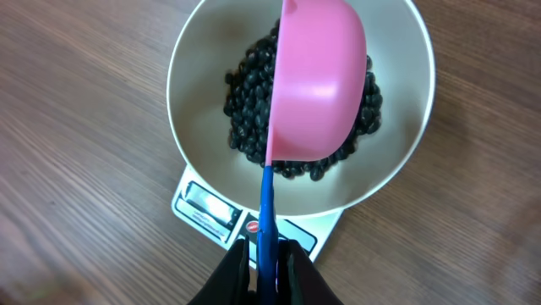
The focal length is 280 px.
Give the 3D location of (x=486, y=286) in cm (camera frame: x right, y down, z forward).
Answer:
(18.4, 11.3, 22.8)

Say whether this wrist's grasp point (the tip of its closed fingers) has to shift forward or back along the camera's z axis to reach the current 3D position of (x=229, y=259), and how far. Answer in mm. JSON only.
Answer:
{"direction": "back", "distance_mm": 19}

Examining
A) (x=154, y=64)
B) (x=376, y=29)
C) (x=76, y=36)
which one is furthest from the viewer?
(x=76, y=36)

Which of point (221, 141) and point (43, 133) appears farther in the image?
point (43, 133)

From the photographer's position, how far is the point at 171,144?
308 millimetres

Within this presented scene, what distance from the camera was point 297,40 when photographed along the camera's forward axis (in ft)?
0.346

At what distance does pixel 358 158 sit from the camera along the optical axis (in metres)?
0.209

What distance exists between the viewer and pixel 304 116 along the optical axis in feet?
0.362

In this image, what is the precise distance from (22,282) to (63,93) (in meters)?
0.257

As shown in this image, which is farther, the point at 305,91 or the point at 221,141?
the point at 221,141

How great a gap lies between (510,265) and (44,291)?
514 mm

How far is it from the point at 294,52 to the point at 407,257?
0.735 ft

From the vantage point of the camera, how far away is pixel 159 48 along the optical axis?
12.41 inches

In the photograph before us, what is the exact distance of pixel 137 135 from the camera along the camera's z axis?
0.320 meters

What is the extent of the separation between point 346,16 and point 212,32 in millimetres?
128

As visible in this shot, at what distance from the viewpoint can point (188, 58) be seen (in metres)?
0.200

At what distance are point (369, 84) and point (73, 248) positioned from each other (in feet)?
1.275

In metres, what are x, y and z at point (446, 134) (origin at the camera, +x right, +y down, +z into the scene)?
(0.157, -0.015, 0.238)

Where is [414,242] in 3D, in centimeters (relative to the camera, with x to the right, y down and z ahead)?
(13.1, 8.1, 24.3)

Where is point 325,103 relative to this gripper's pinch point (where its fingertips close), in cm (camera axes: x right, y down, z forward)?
(2.3, -5.4, 1.3)

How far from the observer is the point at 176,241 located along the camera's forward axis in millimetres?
304

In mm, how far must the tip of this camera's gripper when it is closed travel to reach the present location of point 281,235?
163

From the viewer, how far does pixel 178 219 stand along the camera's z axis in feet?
0.996

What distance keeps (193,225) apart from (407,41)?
0.245 meters

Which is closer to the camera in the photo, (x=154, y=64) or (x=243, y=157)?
(x=243, y=157)

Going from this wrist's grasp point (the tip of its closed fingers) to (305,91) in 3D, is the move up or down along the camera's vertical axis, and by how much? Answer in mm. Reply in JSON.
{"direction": "up", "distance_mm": 58}

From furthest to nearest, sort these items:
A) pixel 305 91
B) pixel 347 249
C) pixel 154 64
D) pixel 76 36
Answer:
pixel 76 36
pixel 154 64
pixel 347 249
pixel 305 91
